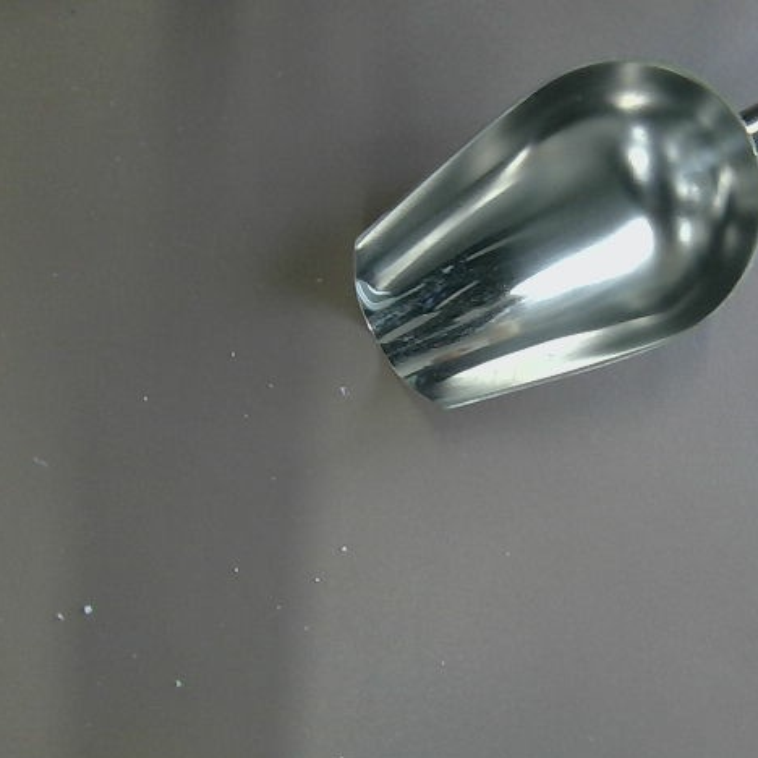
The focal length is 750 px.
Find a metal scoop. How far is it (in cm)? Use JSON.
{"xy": [567, 259], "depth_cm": 27.0}
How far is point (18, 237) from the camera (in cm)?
28.0
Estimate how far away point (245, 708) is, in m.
0.300
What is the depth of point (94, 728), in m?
0.297
